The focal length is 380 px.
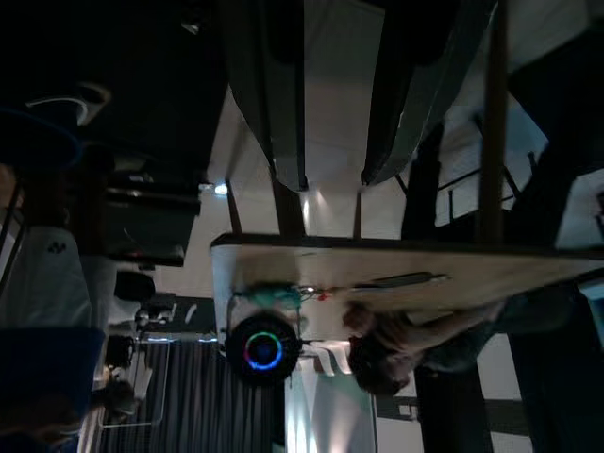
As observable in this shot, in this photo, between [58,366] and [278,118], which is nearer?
[278,118]

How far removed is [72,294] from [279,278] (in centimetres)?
74.5

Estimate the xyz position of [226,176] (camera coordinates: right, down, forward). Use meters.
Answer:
(-0.352, -0.250, 1.698)

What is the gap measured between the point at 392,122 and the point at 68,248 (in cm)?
118.7

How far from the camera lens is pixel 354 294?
0.725 metres

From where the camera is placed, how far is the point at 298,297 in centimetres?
61.3

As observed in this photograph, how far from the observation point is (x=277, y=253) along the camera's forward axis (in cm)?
46.2

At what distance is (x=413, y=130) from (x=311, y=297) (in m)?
0.671

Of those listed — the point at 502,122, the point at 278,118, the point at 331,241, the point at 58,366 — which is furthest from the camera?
the point at 58,366

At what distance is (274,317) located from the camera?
2.089 ft

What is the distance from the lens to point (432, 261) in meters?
0.535

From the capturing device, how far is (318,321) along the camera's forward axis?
3.345ft

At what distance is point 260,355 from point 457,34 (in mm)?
631

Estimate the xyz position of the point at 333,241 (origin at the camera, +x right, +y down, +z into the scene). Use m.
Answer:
(0.033, 0.011, 0.456)

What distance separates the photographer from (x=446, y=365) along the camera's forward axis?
46.51 inches

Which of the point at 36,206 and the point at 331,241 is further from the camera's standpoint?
the point at 36,206

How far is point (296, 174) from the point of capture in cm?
9.2

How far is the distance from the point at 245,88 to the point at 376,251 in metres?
0.414

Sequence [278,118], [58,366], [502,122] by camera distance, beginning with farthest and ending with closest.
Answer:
1. [58,366]
2. [502,122]
3. [278,118]

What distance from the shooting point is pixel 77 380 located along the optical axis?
0.972 metres

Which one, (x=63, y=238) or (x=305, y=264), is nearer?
(x=305, y=264)

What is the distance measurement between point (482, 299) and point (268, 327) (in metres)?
0.511

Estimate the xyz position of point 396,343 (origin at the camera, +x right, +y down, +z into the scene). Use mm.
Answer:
(223, 273, 930)
